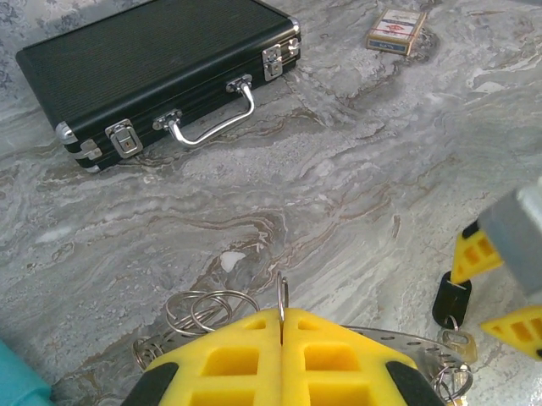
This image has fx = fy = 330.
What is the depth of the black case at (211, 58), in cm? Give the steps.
True size ~ 29.1 cm
Edges: (49, 119), (299, 26)
Size in pixels = sqrt((299 - 49)**2 + (119 - 26)**2) = 267 px
Distance = focal length * true size / size in pixels = 330 * 29.1 / 267 = 36.0 cm
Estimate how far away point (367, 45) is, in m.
0.457
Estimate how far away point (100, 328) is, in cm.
26.2
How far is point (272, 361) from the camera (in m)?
0.064
